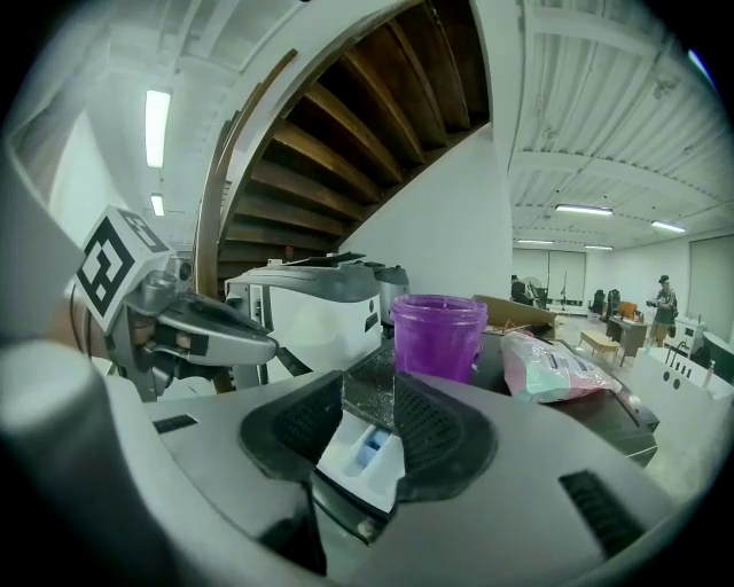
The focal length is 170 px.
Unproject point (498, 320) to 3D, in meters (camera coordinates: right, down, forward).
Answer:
(0.829, 0.202, 0.934)

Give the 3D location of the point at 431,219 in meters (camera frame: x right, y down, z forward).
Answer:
(0.607, -0.648, 1.508)

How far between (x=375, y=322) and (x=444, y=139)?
1.656 m

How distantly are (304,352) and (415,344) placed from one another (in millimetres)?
416

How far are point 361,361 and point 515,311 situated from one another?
3.371 ft

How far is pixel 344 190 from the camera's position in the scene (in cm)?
142.4

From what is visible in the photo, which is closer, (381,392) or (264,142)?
(381,392)

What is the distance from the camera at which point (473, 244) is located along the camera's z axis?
1393mm

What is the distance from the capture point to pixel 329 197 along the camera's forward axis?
54.08 inches

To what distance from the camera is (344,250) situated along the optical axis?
6.611 feet

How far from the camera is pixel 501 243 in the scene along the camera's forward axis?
130.4 centimetres

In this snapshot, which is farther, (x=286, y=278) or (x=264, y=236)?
(x=264, y=236)

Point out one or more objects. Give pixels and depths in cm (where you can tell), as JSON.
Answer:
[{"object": "bowl", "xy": [436, 334], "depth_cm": 22.8}, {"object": "drawer", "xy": [360, 453]}]

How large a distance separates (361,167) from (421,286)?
1208mm

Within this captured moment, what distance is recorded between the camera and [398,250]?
5.616 feet

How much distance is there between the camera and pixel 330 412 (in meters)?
0.086

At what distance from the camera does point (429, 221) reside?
152.1 cm

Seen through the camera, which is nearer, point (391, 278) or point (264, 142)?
point (264, 142)
